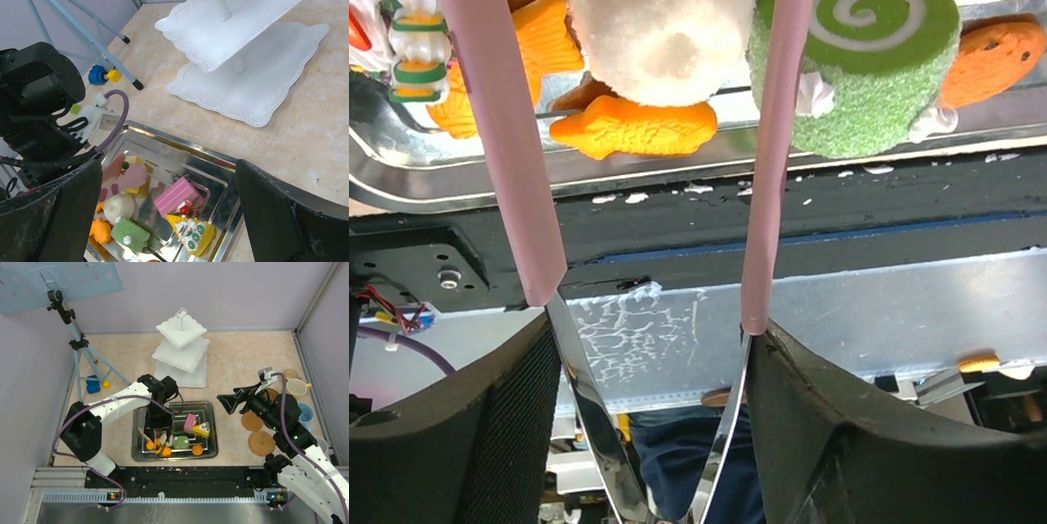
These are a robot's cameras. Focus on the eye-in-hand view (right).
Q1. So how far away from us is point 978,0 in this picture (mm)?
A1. 179 millimeters

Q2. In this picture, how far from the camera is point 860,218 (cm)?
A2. 31.3 centimeters

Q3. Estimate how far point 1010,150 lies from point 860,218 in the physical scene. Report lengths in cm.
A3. 8.1 centimeters

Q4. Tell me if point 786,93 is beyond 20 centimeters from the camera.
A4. no

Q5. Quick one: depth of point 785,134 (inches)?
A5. 4.0 inches

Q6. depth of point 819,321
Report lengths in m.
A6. 0.469 meters

